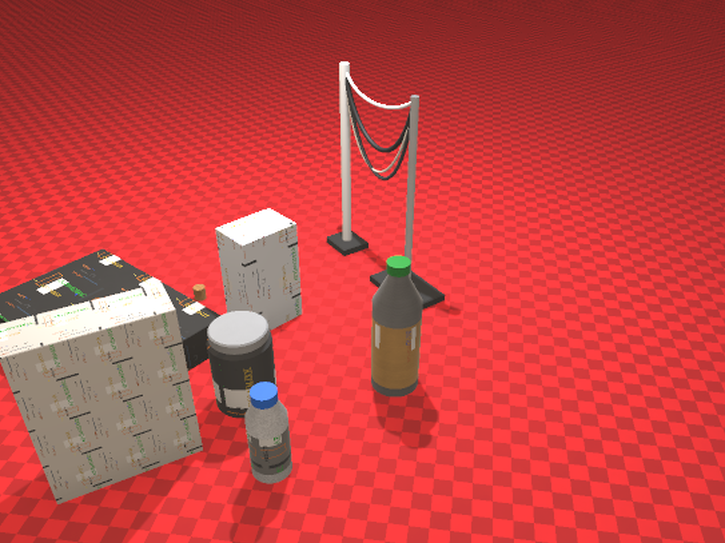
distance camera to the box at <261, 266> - 37.7 inches
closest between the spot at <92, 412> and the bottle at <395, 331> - The spot at <92, 412>
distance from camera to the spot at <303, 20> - 109.1 inches
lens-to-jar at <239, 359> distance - 31.8 inches
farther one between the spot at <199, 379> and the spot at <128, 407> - The spot at <199, 379>
